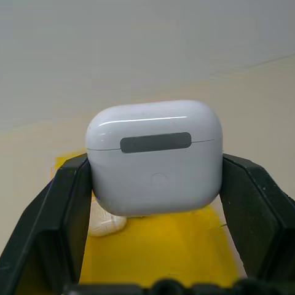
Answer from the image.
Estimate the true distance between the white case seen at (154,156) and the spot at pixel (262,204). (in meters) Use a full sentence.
The white case seen at (154,156) and the spot at pixel (262,204) sit about 0.036 meters from each other.
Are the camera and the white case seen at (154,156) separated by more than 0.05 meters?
Yes.
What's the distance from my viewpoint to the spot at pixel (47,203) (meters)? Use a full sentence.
From the lens, the spot at pixel (47,203) is about 0.065 meters away.
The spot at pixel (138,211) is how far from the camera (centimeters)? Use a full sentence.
The depth of the spot at pixel (138,211) is 8.9 centimeters.
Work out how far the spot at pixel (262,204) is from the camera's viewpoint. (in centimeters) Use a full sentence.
The depth of the spot at pixel (262,204) is 6.7 centimeters.
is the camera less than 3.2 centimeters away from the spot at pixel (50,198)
No.
